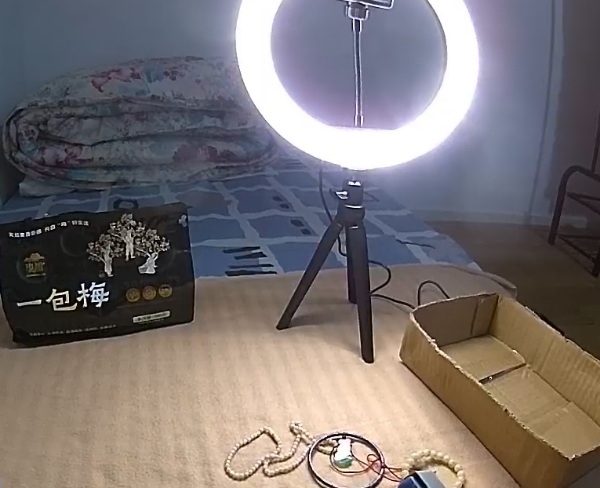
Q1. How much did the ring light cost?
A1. Can't tell from the photo.

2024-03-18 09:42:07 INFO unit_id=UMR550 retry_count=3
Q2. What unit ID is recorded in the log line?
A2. UMR550

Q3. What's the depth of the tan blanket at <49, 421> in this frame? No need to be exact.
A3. 16 inches

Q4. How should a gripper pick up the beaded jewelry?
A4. Grasp it gently and lift it slowly so the string doesn't snag or break.

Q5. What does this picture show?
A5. A lit ring light on a small black tripod stands on a tan cloth near a black package, an open cardboard box and some jewelry, with a folded floral quilt behind.

